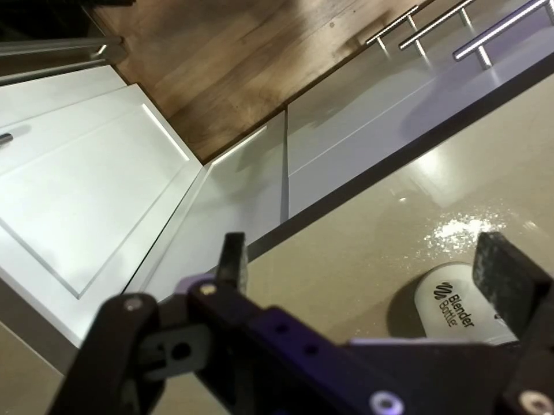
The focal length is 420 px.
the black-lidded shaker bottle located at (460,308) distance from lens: 34 cm.
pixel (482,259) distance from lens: 15 cm.
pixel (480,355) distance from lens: 9 cm.
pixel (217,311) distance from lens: 11 cm.
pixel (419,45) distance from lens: 65 cm.
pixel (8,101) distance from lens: 67 cm.
